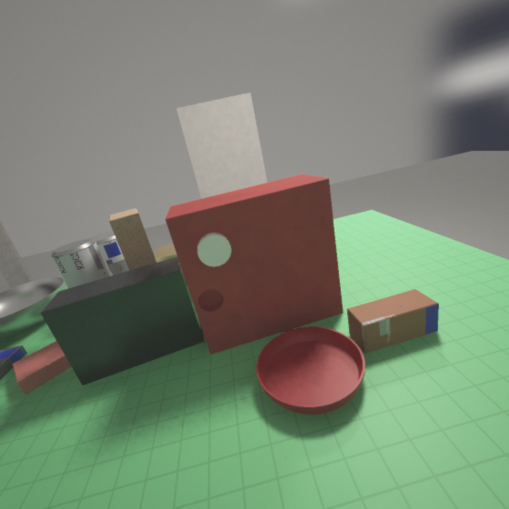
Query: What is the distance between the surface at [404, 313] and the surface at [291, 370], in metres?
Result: 0.119
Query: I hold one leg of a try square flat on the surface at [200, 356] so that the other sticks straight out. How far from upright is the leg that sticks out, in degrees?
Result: 0
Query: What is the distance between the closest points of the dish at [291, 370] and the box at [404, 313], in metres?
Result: 0.010
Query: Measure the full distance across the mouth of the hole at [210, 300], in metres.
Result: 0.026
